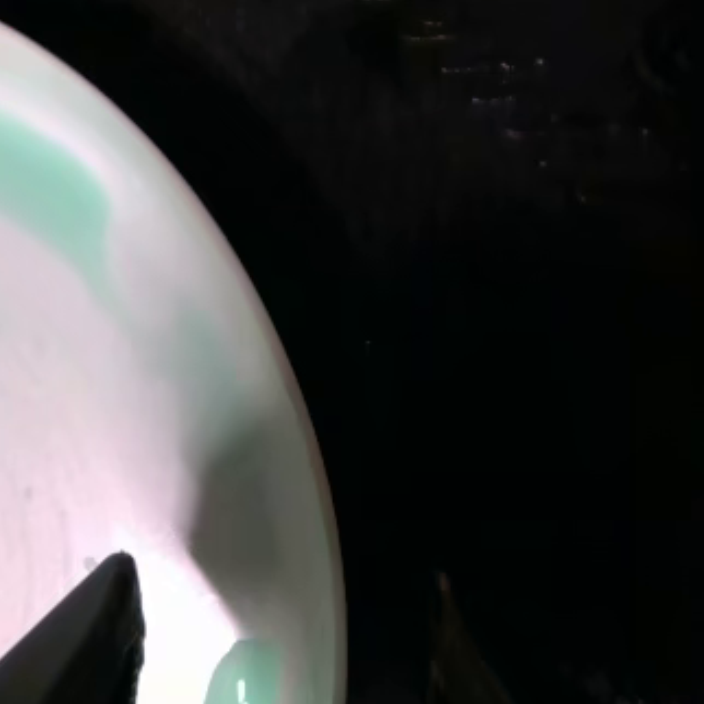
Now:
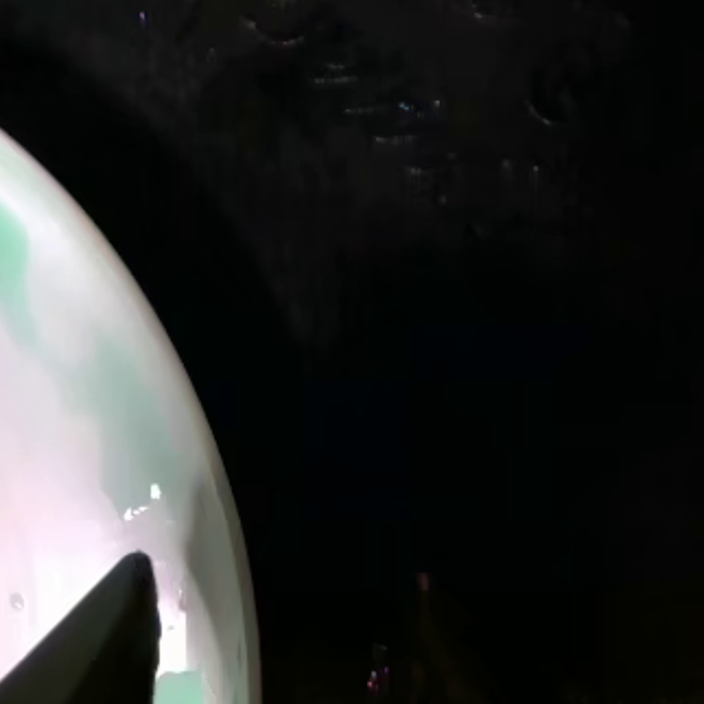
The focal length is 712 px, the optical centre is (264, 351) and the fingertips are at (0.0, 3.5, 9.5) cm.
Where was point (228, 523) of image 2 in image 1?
[317, 487]
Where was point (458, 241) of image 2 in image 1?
[557, 207]
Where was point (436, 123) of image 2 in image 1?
[538, 83]
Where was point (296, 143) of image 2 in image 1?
[388, 103]
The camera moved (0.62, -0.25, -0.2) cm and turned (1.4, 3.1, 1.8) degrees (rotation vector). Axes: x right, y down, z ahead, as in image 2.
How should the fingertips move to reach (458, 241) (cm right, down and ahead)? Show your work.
In image 1: (557, 207)
Lens distortion: small
With the camera's turn undone = (557, 207) rotated by (-1.4, -3.1, -1.8) degrees = (507, 219)
Shift in x = 507 − 458 = 49 px
Pixels from centre = 507 − 264 = 243 px
Depth = (focal length × move right − pixels from centre × move ahead) ÷ shift = (712 × 0.62 − 243 × (-0.2)) ÷ 49 = (441.44 − (-48.6)) ÷ 49 = 490.04 ÷ 49 = 10.0 cm
Right of the camera = (x − centre x) × depth ÷ focal length = (458 − 264) × 10.0 ÷ 712 = 2.7 cm
Down from the camera = (y − centre y) × depth ÷ focal length = (241 − 351) × 10.0 ÷ 712 = -1.5 cm
Offset = (right, down, depth) − fingertips = (2.7, -1.5, 10.0) − (0.0, 3.5, 9.5) = (2.7, -5.0, 0.5) cm
Between the fingers? no
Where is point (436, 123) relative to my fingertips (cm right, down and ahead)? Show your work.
In image 1: (538, 83)
Lens distortion: small
With the camera's turn undone = (538, 83) rotated by (-1.4, -3.1, -1.8) degrees = (484, 100)
Shift in x = 484 − 436 = 48 px
Pixels from centre = 484 − 264 = 220 px
Depth = (focal length × move right − pixels from centre × move ahead) ÷ shift = (712 × 0.62 − 220 × (-0.2)) ÷ 48 = (441.44 − (-44)) ÷ 48 = 485.44 ÷ 48 = 10.1 cm
Right of the camera = (x − centre x) × depth ÷ focal length = (436 − 264) × 10.1 ÷ 712 = 2.4 cm
Down from the camera = (y − centre y) × depth ÷ focal length = (123 − 351) × 10.1 ÷ 712 = -3.2 cm
Offset = (right, down, depth) − fingertips = (2.4, -3.2, 10.1) − (0.0, 3.5, 9.5) = (2.4, -6.7, 0.6) cm
Between the fingers? no
